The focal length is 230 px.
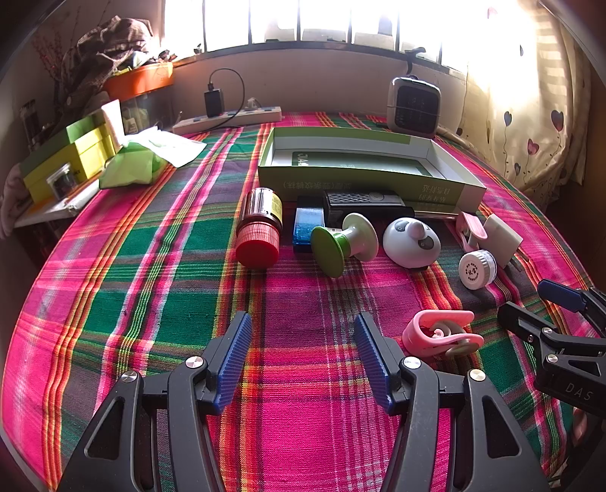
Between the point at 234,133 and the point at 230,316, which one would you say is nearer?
the point at 230,316

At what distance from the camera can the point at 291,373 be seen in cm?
10.6

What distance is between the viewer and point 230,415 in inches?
3.48

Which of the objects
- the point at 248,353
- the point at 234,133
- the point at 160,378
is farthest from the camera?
the point at 234,133

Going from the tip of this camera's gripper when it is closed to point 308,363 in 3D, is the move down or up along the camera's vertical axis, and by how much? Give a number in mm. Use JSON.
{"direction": "down", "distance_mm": 19}

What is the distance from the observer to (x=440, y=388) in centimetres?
6.1

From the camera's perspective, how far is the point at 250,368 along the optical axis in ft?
0.35

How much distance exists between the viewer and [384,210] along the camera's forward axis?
175 millimetres

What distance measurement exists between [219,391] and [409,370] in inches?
2.59

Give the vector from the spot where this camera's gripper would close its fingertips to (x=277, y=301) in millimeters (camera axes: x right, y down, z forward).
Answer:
(-14, -9, 6)

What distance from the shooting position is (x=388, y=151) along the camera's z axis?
30.9 cm

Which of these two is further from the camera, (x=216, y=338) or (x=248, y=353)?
(x=248, y=353)

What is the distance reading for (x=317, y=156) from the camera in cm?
29.0

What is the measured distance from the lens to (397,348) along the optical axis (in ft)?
0.27

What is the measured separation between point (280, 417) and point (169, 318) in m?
0.09

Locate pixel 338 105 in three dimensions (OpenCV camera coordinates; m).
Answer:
(0.104, -0.429, 0.555)

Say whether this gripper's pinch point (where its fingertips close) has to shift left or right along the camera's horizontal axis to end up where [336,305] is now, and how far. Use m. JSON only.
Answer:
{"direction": "right", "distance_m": 0.021}

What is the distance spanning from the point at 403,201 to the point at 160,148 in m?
0.34

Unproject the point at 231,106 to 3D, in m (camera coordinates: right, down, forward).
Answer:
(-0.208, -0.444, 0.558)

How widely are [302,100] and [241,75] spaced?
0.650 feet

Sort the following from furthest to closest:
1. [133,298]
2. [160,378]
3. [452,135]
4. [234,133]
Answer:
[452,135]
[234,133]
[133,298]
[160,378]

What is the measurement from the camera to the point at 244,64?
47.7cm

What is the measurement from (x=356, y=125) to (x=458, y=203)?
0.35 metres

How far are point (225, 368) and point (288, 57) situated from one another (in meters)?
0.71

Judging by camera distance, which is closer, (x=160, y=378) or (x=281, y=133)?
(x=160, y=378)

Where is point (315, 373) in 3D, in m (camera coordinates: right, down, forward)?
(0.007, 0.058, 0.106)

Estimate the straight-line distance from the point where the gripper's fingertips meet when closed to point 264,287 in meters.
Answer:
0.03
